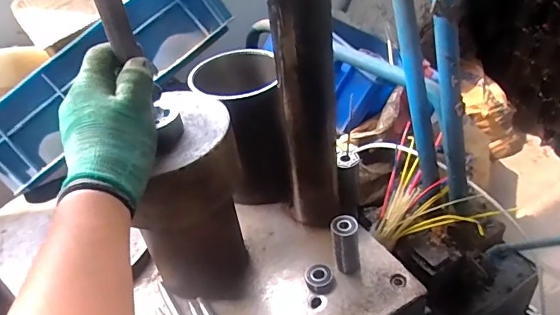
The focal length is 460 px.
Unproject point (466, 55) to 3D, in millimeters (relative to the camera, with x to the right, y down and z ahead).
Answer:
(625, -341, 1542)

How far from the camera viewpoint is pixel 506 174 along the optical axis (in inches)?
50.18

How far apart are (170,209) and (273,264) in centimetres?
20.2

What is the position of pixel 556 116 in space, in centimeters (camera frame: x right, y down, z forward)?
(77.9, -11.6, 128.1)

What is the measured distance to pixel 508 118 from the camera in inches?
52.52

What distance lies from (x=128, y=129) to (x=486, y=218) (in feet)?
1.871

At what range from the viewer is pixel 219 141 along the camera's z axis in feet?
1.449

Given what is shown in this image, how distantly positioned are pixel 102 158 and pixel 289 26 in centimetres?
22.1

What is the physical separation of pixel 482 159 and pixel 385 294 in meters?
0.725

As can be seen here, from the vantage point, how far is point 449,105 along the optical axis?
1.878ft

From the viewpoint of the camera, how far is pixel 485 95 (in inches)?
52.29

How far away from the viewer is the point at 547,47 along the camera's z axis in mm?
1255

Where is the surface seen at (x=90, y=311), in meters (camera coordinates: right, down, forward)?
(-0.105, 0.085, 0.253)

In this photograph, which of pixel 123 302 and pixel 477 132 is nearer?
pixel 123 302

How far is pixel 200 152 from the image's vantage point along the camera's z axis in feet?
1.412

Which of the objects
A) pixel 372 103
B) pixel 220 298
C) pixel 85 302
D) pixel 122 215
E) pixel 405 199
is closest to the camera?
pixel 85 302

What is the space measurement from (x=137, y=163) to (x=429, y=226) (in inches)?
18.96

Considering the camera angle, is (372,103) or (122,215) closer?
(122,215)

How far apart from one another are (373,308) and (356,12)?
36.42 inches

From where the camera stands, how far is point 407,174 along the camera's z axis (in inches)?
27.90

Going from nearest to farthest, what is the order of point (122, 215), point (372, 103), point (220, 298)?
1. point (122, 215)
2. point (220, 298)
3. point (372, 103)

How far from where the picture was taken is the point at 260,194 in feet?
2.203

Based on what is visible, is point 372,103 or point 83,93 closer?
point 83,93
